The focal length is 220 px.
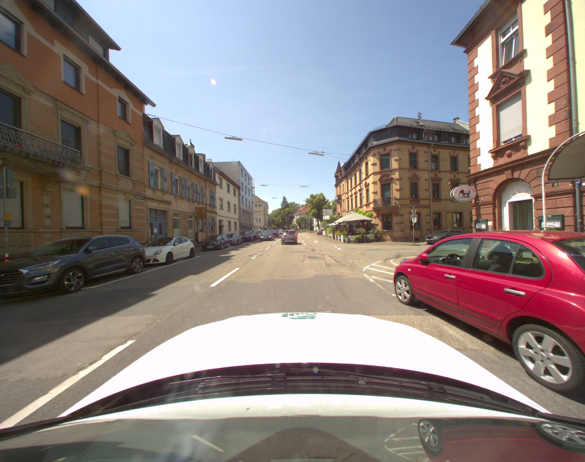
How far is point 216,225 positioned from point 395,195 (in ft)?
73.9

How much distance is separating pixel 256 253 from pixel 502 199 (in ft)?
44.1

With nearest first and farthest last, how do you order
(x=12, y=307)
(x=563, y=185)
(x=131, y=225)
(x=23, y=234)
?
1. (x=12, y=307)
2. (x=563, y=185)
3. (x=23, y=234)
4. (x=131, y=225)

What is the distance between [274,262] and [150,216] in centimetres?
1170

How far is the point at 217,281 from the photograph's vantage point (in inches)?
262

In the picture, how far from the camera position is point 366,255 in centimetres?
1329

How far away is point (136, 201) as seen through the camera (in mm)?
14550

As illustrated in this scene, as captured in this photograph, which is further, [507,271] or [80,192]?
[80,192]

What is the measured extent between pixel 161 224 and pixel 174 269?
392 inches

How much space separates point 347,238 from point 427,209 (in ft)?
31.6

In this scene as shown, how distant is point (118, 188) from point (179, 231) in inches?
303

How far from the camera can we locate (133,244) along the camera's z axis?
9118 mm

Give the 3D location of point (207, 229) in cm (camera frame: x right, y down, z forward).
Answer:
(-1078, 2, 2637)

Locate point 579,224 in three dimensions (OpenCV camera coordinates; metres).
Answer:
(9.28, -0.16, 7.18)

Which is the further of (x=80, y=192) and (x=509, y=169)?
(x=80, y=192)

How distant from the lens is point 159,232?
56.9 ft

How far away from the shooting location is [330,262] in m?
10.5

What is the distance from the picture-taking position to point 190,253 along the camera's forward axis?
14.0 metres

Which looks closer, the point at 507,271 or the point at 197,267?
the point at 507,271

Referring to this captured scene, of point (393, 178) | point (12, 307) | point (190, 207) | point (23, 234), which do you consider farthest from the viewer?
point (393, 178)

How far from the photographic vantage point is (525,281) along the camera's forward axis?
2.37 metres

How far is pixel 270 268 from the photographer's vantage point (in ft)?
29.4

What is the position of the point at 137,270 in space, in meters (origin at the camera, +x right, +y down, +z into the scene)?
(-6.57, 1.66, 9.01)
